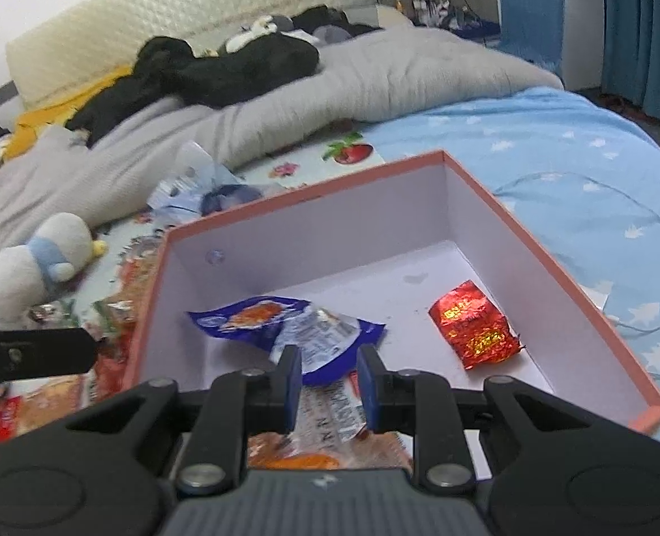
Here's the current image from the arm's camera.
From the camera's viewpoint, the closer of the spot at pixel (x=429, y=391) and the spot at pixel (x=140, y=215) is the spot at pixel (x=429, y=391).
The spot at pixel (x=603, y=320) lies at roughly 0.206 metres from the camera.
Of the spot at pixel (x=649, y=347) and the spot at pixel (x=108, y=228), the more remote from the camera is the spot at pixel (x=108, y=228).
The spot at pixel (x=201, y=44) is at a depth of 1.681 metres.
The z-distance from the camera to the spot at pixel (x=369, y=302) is 0.437 metres.
